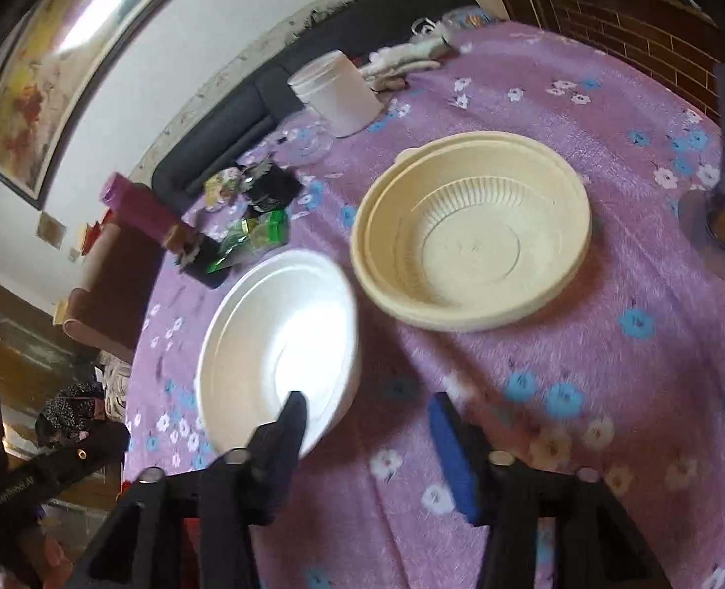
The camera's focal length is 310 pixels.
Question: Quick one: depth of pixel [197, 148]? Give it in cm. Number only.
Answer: 121.7

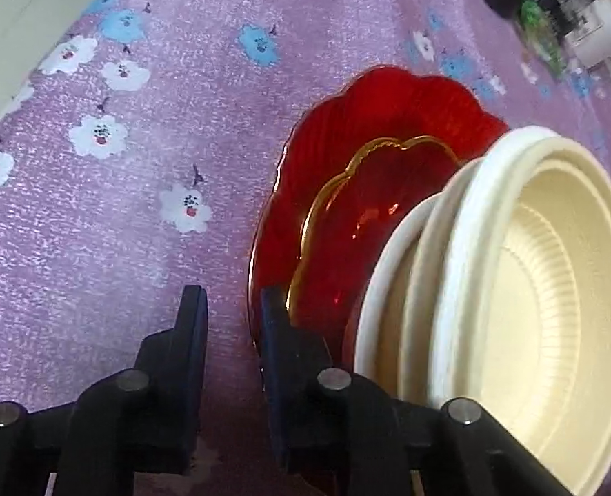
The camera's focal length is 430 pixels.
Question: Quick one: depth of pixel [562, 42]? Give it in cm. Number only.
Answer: 45.1

